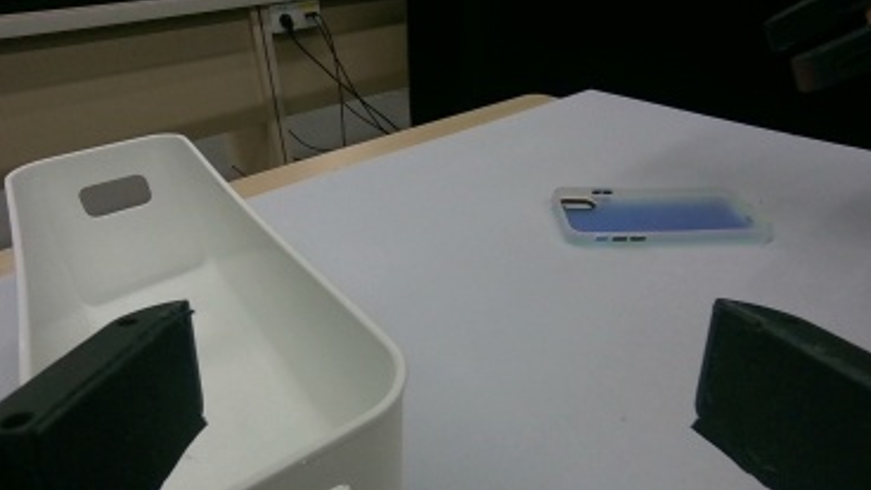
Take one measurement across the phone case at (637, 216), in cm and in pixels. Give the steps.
Real size ~ 15.5 cm
Opposite edges: (559, 215), (760, 219)
Apparent size = sqrt((760 - 559)**2 + (219 - 215)**2) = 201 px
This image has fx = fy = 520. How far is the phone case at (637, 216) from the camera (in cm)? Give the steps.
Distance = focal length * real size / apparent size = 520 * 15.5 / 201 = 40.1 cm
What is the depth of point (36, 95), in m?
1.340
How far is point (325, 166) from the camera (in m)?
0.571
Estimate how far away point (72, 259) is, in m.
0.324
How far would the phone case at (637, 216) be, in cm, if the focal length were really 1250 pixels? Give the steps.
Distance = focal length * real size / apparent size = 1250 * 15.5 / 201 = 96.4 cm
